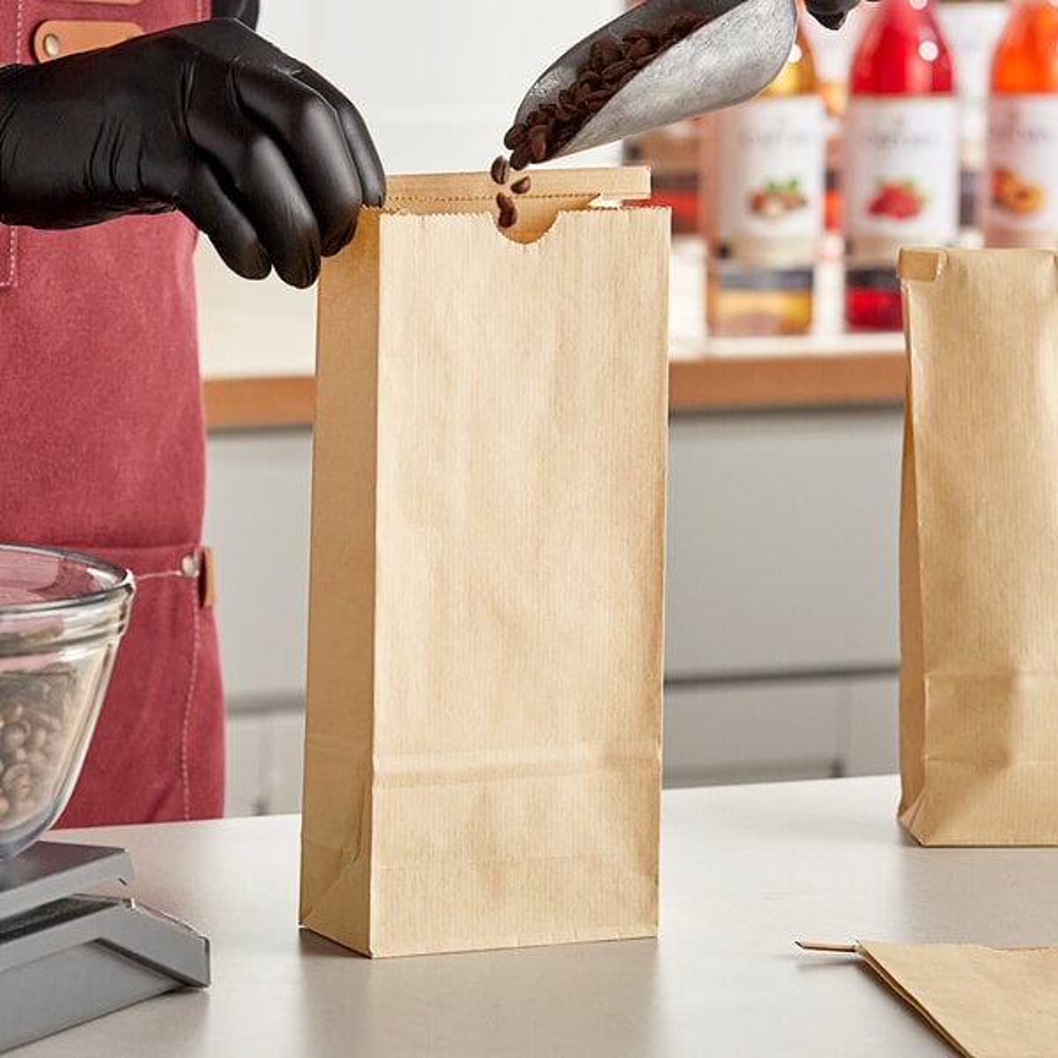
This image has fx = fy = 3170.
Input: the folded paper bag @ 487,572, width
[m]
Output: 0.12
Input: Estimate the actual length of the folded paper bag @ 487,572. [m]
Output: 0.26
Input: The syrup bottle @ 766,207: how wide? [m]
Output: 0.07
